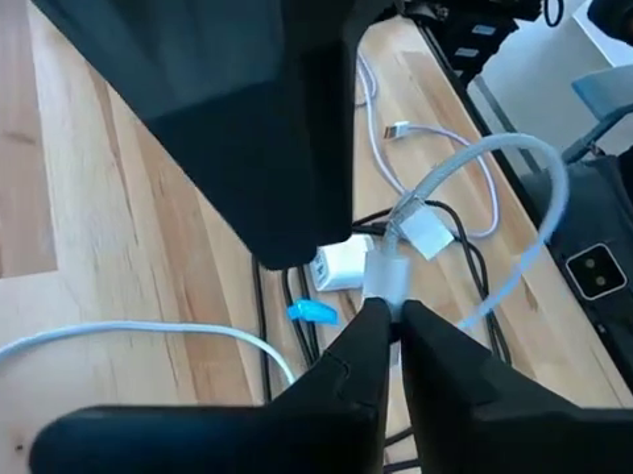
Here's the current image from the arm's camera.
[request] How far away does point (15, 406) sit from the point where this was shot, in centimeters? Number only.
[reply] 22.1
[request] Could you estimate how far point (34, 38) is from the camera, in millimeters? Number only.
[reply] 332
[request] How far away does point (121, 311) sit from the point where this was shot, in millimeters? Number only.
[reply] 258
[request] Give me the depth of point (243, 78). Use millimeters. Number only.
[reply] 72
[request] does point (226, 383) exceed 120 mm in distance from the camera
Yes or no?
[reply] Yes
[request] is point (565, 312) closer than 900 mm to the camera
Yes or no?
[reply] Yes
